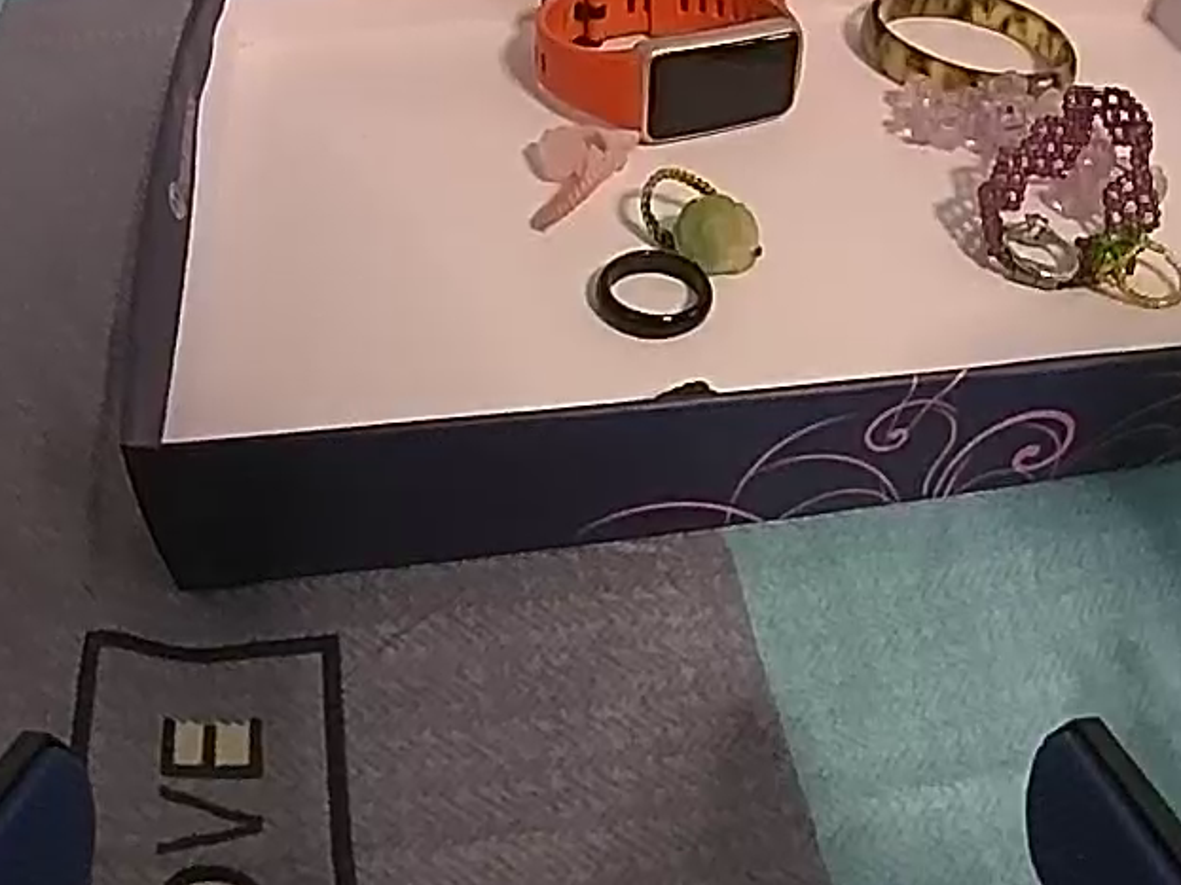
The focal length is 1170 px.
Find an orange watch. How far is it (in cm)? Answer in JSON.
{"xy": [666, 55], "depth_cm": 24.7}
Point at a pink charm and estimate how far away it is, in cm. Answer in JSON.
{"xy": [571, 158], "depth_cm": 24.7}
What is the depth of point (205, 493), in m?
0.16
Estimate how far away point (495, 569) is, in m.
0.18
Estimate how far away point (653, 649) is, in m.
0.17
